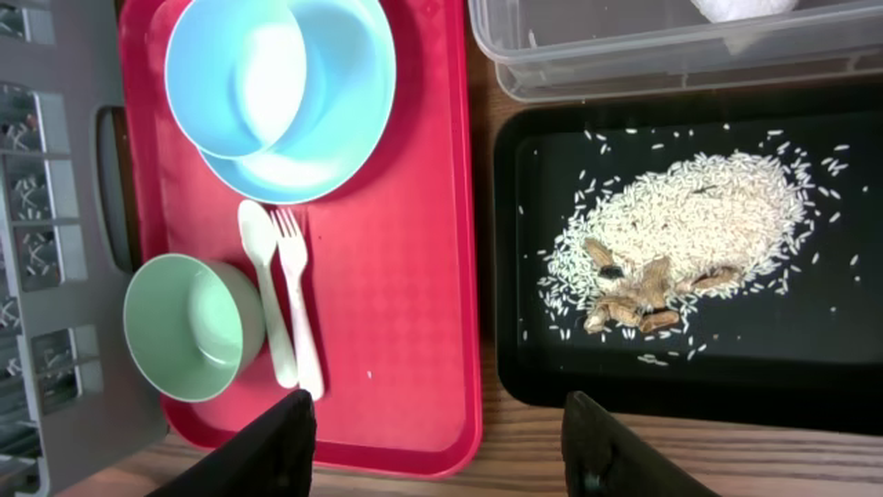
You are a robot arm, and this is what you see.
Please estimate the fingertips' distance from the light blue bowl located at (290, 174). Give it in cm. Tell me briefly.
About 29.9 cm from the light blue bowl located at (290, 174).
Along the gripper's forward direction, how far do the fingertips have left to the black tray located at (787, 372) in cm? Tell me briefly.
15.0 cm in the pointing direction.
I need the approach-axis distance from the fingertips to the pale utensil located at (293, 246). Give it in cm. Tell me briefly.
25.5 cm in the pointing direction.
How far should the hand move laterally to line up with the black tray in cm? Tell me briefly.
Maybe 21.8 cm to the right.
Which way, and how far, should the hand shift sideways to be centered on the pale utensil located at (293, 246) in cm? Tell me briefly.
Something like 11.7 cm to the left.
